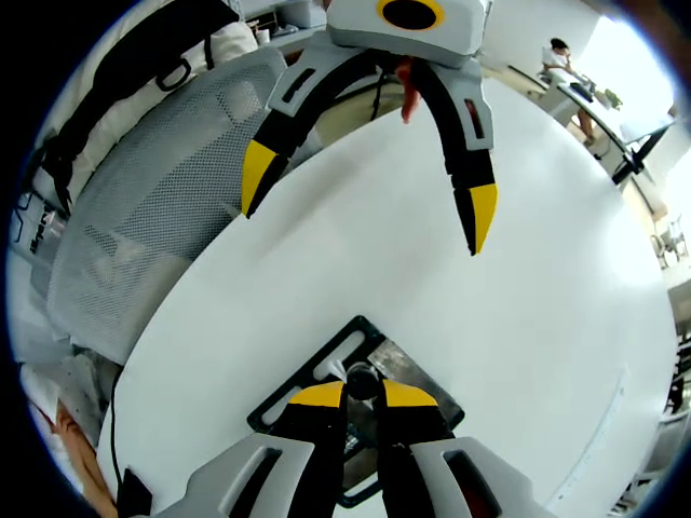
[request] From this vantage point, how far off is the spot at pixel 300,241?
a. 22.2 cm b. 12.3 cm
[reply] a.
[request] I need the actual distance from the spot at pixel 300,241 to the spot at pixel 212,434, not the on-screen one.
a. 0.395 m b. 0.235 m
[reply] b.
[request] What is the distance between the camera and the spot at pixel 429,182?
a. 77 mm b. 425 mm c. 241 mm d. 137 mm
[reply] c.
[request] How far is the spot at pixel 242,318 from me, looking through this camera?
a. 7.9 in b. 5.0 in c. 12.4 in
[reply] a.
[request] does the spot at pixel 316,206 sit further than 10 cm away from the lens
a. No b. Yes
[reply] b.
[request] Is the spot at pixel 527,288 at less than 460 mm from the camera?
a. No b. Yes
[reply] b.
